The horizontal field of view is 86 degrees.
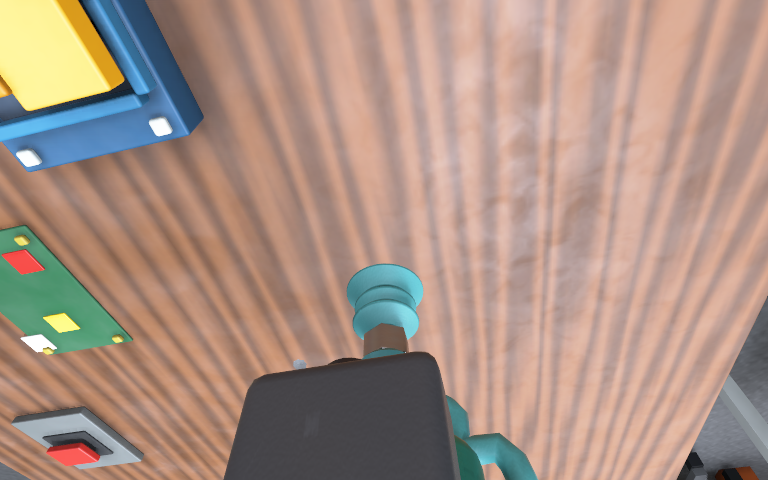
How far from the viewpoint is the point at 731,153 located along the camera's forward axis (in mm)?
286

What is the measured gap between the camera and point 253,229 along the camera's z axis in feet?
1.046

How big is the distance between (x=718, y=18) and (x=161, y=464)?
725mm

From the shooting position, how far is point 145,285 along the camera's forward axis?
353 mm

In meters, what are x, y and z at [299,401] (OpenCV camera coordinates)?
(-0.013, 0.024, 0.062)

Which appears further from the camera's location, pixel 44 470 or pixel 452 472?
pixel 44 470

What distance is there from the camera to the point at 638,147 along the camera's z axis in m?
0.282

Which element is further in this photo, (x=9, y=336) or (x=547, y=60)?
(x=9, y=336)

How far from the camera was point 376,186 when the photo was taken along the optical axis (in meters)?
0.297

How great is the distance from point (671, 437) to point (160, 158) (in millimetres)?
660

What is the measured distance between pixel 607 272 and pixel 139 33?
0.372 m

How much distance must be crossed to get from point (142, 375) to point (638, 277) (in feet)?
1.612

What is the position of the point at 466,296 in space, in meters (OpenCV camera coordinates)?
(0.074, 0.050, 0.368)

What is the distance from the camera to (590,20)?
0.233 m

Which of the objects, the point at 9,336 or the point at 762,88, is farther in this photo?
the point at 9,336

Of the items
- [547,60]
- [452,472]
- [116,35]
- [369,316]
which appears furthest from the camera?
[547,60]

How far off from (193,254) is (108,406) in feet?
0.893

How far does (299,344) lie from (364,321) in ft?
1.002

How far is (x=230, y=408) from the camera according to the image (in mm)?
474

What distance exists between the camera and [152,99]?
0.228 metres

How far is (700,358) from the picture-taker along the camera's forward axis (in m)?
0.431

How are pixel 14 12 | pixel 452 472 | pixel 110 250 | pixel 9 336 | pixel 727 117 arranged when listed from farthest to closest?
pixel 9 336, pixel 110 250, pixel 727 117, pixel 14 12, pixel 452 472

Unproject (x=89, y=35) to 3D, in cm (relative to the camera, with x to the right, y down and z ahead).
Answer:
(-12.9, -9.0, 18.1)
